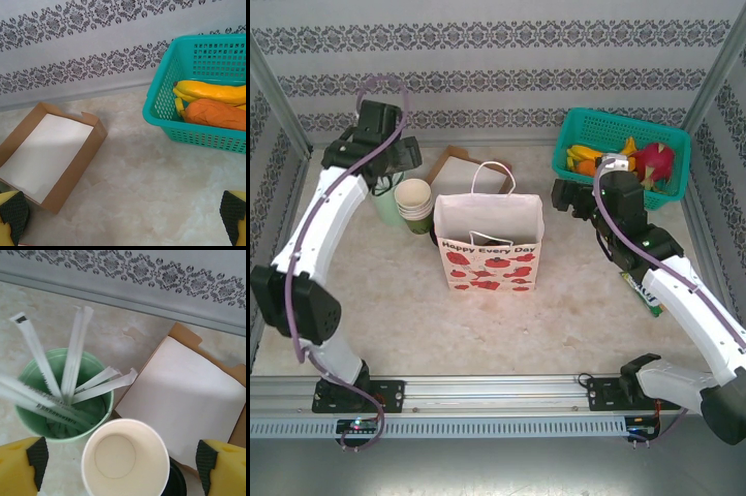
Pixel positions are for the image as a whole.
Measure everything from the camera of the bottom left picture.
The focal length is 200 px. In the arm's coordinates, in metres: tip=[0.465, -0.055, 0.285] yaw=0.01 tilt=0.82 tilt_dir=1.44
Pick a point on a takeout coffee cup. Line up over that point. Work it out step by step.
Takeout coffee cup: pixel (125, 455)
Going straight down, the gripper lands at: (99, 449)
Gap right in the image ≈ 0.040 m
Gap up in the image ≈ -0.008 m
Image right, in the arm's axes = (cos(yaw), sin(yaw)) = (cos(0.01), sin(0.01)) = (1.000, 0.010)
Image up, in the arm's axes = (-sin(yaw), cos(yaw)) = (-0.010, 1.000)
Move = gap right * image right + gap up * image up = 0.040 * (1.000, 0.010) + (-0.008) * (-0.010, 1.000) = (0.040, -0.008) m
Target = tip + move = (0.465, -0.055) + (0.040, -0.008) = (0.505, -0.063) m
Distance to move = sqrt(0.040^2 + (-0.008)^2) = 0.041 m
Lined up before the move (within 0.02 m)? 0.041 >= 0.02, so no
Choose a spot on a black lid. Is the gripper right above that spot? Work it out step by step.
Black lid: pixel (176, 483)
Going straight down, the gripper lands at: (99, 449)
Gap right in the image ≈ 0.123 m
Gap up in the image ≈ -0.050 m
Image right, in the arm's axes = (cos(yaw), sin(yaw)) = (cos(0.01), sin(0.01)) = (1.000, 0.010)
Image up, in the arm's axes = (-sin(yaw), cos(yaw)) = (-0.010, 1.000)
Move = gap right * image right + gap up * image up = 0.123 * (1.000, 0.010) + (-0.050) * (-0.010, 1.000) = (0.123, -0.049) m
Target = tip + move = (0.465, -0.055) + (0.123, -0.049) = (0.588, -0.104) m
Distance to move = sqrt(0.123^2 + (-0.049)^2) = 0.132 m
Lined up (within 0.02 m)? 0.132 >= 0.02, so no
